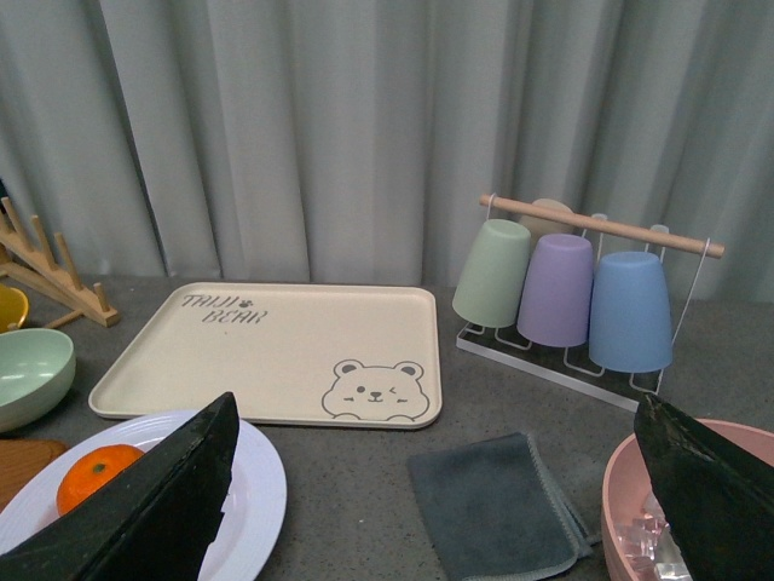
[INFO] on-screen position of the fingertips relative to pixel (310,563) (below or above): Above.
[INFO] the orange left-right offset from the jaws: Left 227 millimetres.
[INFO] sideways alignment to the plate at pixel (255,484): Left 117 millimetres.
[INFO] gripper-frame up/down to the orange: Down 224 millimetres.
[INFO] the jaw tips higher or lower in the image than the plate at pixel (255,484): Higher.
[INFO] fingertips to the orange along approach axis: 166 millimetres.
